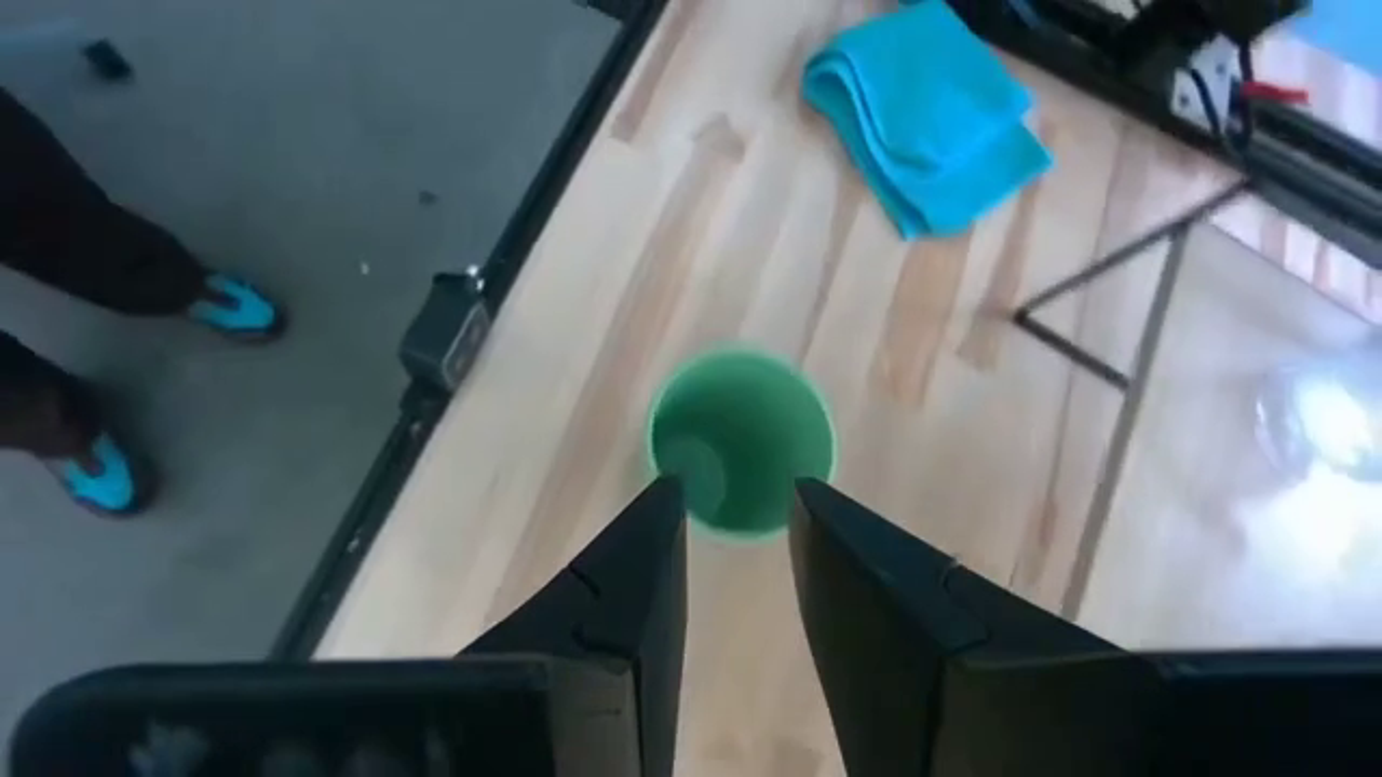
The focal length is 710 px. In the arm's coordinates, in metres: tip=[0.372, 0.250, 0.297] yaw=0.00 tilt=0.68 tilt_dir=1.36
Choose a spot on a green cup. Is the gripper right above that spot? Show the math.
Green cup: at (741, 432)
Spot straight below the gripper: (617, 580)
Offset right in the image ≈ 0.062 m
Offset up in the image ≈ 0.077 m
Image right, in the arm's axes = (cos(yaw), sin(yaw)) = (cos(0.00), sin(0.00)) = (1.000, 0.000)
Image up, in the arm's axes = (-sin(yaw), cos(yaw)) = (0.000, 1.000)
Move = offset right · image right + offset up · image up = 0.062 · (1.000, 0.000) + 0.077 · (0.000, 1.000) = (0.062, 0.077) m
New position = tip + move = (0.372, 0.250) + (0.062, 0.077) = (0.434, 0.327) m
Distance to move = √(0.062² + 0.077²) = 0.099 m
Lined up (within 0.02 m)? 0.099 ≥ 0.02, so no
